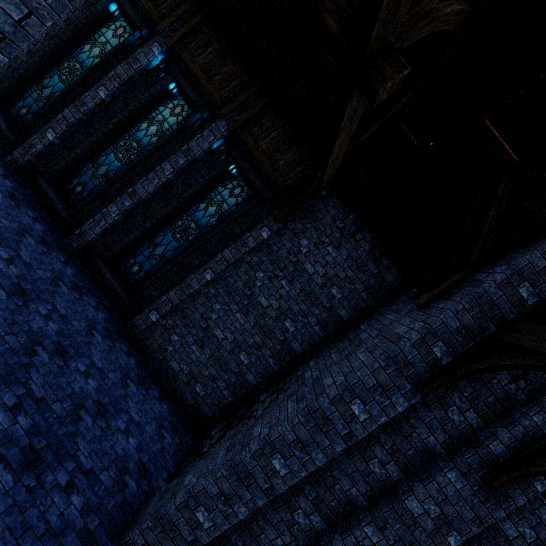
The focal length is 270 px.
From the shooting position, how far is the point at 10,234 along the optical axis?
6.48 metres

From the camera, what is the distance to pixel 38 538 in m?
3.65

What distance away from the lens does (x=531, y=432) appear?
3.96 meters

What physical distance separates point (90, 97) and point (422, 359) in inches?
409

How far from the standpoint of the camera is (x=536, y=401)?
4.11 meters

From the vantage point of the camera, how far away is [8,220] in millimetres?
6672

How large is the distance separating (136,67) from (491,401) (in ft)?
36.7

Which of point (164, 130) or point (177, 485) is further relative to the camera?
point (164, 130)

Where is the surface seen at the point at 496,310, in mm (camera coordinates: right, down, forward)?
(3256, 542, 3984)

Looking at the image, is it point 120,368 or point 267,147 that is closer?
point 120,368

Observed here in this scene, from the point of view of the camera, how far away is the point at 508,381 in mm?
4250

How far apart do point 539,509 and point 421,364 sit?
2.99 m

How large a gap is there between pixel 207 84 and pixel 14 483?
914 centimetres

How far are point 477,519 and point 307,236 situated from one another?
6.09 m

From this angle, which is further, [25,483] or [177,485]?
[177,485]

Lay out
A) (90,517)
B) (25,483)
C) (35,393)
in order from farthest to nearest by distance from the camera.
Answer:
1. (35,393)
2. (90,517)
3. (25,483)

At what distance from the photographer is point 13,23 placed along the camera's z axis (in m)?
3.12

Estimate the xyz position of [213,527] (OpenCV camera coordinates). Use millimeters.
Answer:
(-929, 3990, 4277)

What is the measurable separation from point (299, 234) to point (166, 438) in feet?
20.1

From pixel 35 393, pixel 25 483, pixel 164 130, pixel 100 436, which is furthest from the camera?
pixel 164 130

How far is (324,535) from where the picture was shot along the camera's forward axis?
4.40 m

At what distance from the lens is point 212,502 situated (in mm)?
4277

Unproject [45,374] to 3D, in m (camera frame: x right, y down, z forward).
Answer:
(-4.24, 1.90, 5.09)
